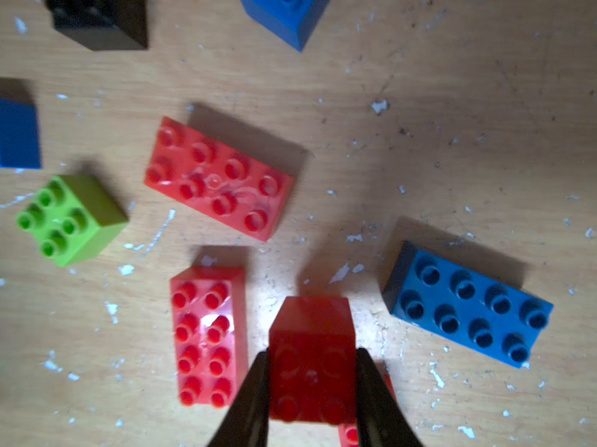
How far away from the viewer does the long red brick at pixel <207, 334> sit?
0.122m.
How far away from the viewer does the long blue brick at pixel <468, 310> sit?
0.111m.
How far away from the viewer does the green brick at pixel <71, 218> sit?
0.122m.
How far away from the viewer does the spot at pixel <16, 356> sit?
0.166m.
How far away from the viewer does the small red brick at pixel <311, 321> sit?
0.095m.
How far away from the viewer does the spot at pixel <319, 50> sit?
0.121m.
